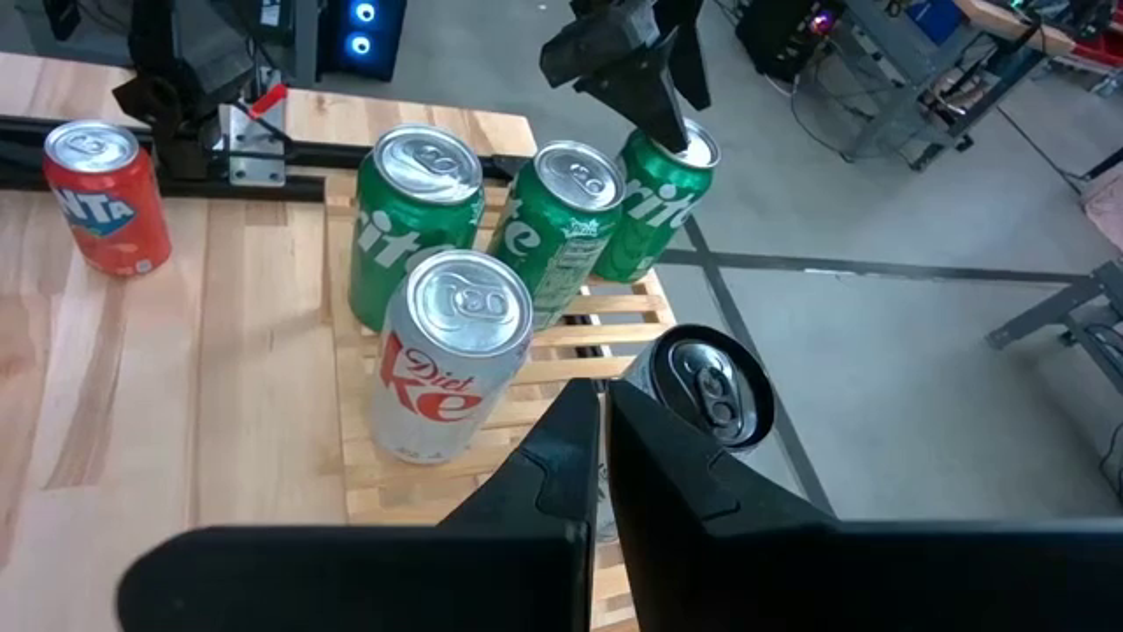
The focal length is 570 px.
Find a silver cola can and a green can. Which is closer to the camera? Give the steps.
Silver cola can: pixel (458, 309), depth ≈ 23.8 cm
Green can: pixel (418, 193), depth ≈ 26.5 cm
Depths: 23.8 < 26.5
Closer: silver cola can
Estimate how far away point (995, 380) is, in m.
2.30
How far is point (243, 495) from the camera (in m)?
0.43
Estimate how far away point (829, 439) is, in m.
1.81
